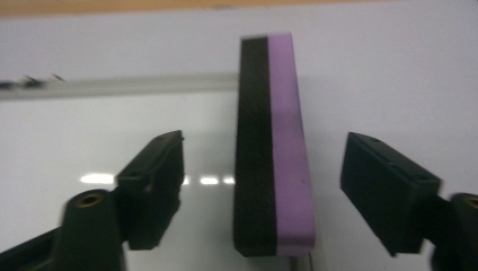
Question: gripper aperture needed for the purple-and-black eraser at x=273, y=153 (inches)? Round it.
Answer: 1 inch

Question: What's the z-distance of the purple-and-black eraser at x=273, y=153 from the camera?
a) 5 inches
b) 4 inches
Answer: b

